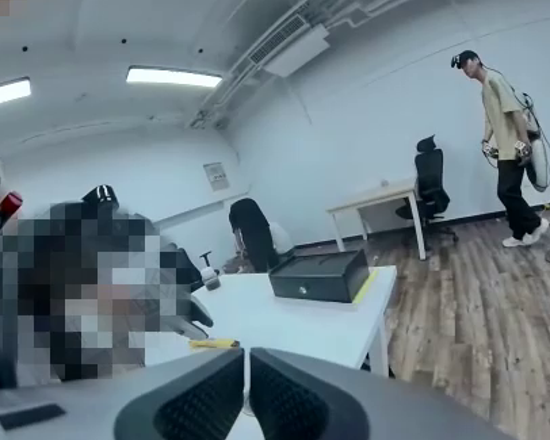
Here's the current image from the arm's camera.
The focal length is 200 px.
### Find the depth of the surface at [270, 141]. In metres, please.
About 3.572 metres from the camera.

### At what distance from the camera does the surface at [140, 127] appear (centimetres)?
About 273.4 centimetres from the camera.

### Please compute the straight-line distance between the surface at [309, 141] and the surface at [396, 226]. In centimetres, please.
Roughly 179.5 centimetres.

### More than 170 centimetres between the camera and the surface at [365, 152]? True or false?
True.

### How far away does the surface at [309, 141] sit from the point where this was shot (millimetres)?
3171 millimetres, roughly.

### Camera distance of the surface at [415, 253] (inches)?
Its depth is about 79.9 inches.

